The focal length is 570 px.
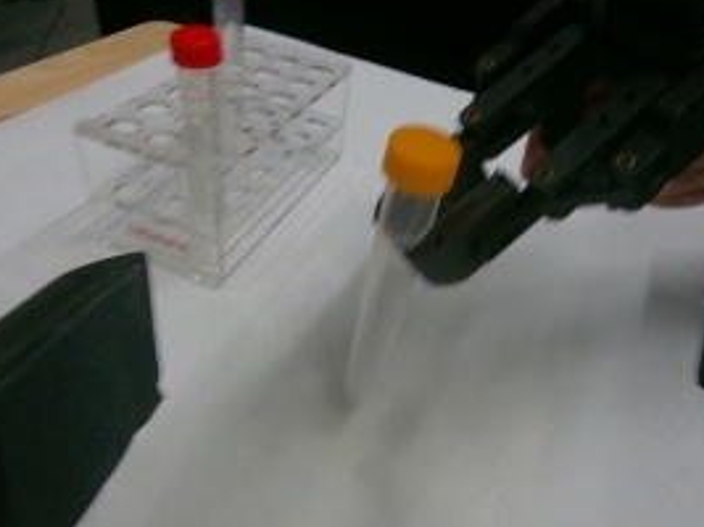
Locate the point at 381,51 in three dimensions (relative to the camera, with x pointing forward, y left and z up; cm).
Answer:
(111.3, -5.7, 41.5)

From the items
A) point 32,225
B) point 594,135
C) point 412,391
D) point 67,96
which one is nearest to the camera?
point 594,135

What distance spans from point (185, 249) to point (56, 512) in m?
0.242

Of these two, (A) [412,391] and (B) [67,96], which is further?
(B) [67,96]

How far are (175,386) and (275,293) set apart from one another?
0.240 feet

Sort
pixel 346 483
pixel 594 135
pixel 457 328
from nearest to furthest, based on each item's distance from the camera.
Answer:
pixel 594 135
pixel 346 483
pixel 457 328

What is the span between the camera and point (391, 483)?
0.233 metres

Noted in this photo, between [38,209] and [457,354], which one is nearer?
[457,354]

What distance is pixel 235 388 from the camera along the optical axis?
26.1 centimetres

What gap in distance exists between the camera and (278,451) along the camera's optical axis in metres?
0.240

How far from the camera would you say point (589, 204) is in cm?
16.5

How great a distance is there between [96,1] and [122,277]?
1.549 meters

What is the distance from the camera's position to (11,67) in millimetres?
1763

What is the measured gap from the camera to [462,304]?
31.6 centimetres

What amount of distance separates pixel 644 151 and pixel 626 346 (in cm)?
18.0

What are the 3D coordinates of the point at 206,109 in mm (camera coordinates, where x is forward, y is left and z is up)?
(253, 63, 68)

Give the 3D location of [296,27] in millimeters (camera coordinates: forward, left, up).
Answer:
(1232, 119, 509)

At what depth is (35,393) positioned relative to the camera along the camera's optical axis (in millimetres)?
65

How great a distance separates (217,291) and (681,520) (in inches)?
9.38

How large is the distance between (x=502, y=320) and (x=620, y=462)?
9.1 cm

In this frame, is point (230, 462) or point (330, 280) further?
point (330, 280)

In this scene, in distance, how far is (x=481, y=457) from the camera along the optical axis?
245mm

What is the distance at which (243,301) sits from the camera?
0.991ft
